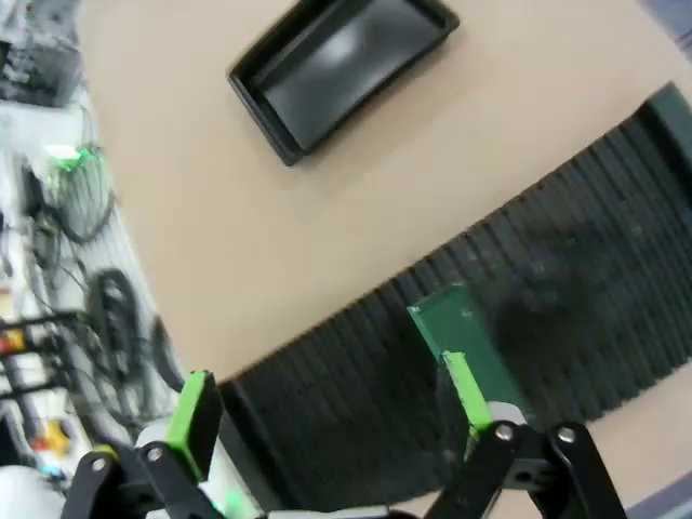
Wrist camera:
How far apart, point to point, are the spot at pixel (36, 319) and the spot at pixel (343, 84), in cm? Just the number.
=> 74.4
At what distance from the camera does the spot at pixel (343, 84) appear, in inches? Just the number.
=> 12.9
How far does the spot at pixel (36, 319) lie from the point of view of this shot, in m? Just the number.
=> 0.616
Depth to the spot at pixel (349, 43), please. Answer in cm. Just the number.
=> 32.3
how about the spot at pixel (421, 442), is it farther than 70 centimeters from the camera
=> no
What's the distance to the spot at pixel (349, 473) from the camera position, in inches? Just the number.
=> 12.5
